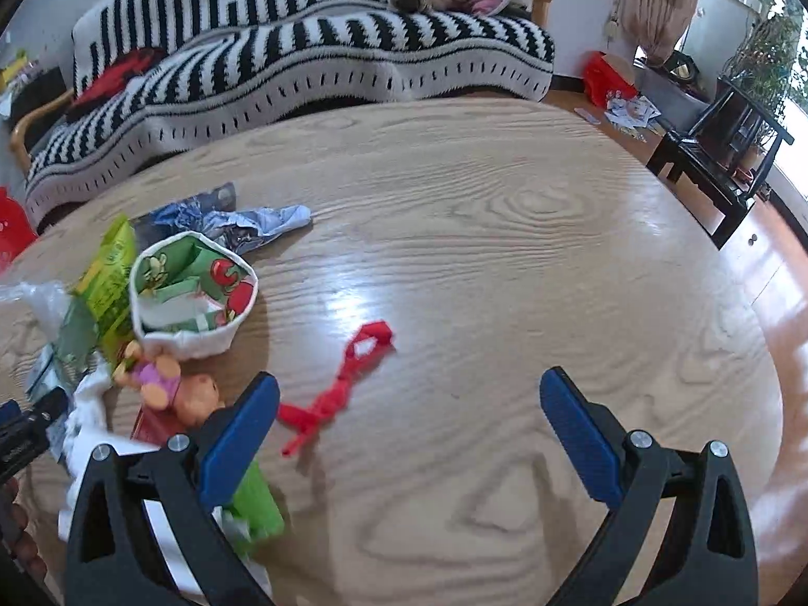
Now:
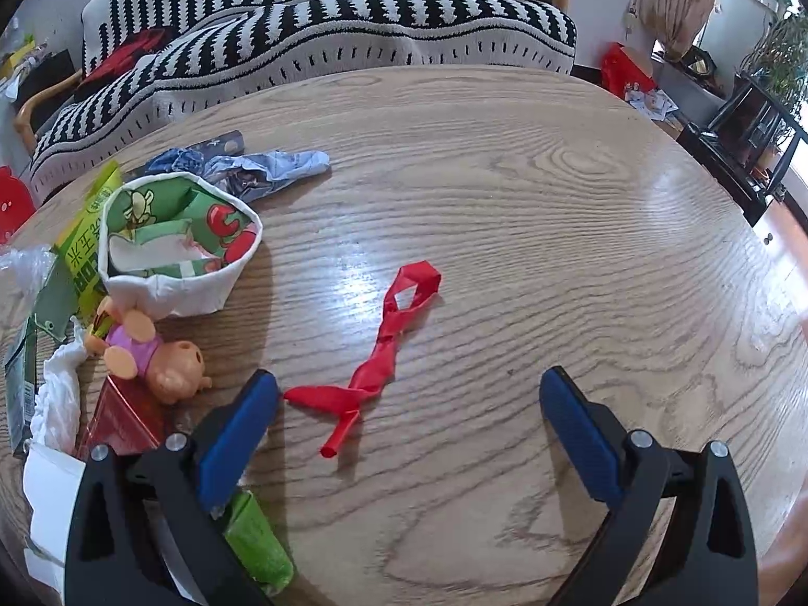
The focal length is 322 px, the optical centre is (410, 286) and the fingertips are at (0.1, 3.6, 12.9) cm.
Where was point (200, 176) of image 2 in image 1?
[201, 232]
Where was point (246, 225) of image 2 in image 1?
[244, 276]
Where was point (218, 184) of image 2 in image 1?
[217, 240]
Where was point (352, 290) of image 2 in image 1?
[331, 332]
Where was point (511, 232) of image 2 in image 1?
[464, 278]
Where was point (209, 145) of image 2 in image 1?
[205, 195]
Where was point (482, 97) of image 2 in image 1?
[449, 138]
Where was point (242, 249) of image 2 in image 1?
[244, 301]
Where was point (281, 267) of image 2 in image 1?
[274, 313]
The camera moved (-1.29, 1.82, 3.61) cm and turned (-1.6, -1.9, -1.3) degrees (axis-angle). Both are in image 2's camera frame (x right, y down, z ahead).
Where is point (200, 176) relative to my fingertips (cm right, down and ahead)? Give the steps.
Match in image 1: (201, 232)
Lens distortion: too large to triangulate
Depth by eye: about 15.0 cm
Right of the camera: about -12.2 cm
Down from the camera: about -6.4 cm
From the fingertips = (right, down, depth) - fingertips = (-12.2, -6.4, 15.0) - (0.1, 3.6, 12.9) = (-12.3, -10.0, 2.1) cm
Between the fingers? no
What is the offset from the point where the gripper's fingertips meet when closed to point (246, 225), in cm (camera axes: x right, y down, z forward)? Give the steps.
Match in image 1: (244, 276)
Lens distortion: too large to triangulate
Depth by eye: about 15.0 cm
Right of the camera: about -8.5 cm
Down from the camera: about -3.2 cm
From the fingertips = (right, down, depth) - fingertips = (-8.5, -3.2, 15.0) - (0.1, 3.6, 12.9) = (-8.6, -6.8, 2.1) cm
Between the fingers? no
